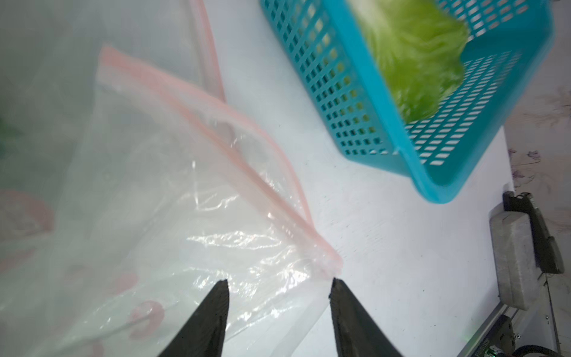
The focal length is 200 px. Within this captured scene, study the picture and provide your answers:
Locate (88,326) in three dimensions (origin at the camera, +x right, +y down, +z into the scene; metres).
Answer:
(-0.144, 0.101, 0.144)

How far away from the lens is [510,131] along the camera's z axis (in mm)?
492

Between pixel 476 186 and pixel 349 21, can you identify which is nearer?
pixel 349 21

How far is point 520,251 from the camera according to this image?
1.256ft

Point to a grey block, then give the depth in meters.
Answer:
(511,248), 0.383 meters

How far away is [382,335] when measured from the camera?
6.5 centimetres

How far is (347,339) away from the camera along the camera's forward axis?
79 millimetres

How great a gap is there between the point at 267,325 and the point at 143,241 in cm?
13.8

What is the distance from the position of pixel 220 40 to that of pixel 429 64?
0.186 m

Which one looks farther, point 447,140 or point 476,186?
point 476,186

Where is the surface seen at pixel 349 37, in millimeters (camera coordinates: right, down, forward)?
(38, -78, 120)

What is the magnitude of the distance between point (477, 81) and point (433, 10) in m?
0.149

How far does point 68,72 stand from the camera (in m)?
0.142

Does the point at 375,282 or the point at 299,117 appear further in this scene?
the point at 375,282

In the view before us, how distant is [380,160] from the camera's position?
18.6 centimetres

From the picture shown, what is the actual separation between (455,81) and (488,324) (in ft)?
1.517

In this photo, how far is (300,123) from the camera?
0.224m

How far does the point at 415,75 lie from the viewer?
17.3cm
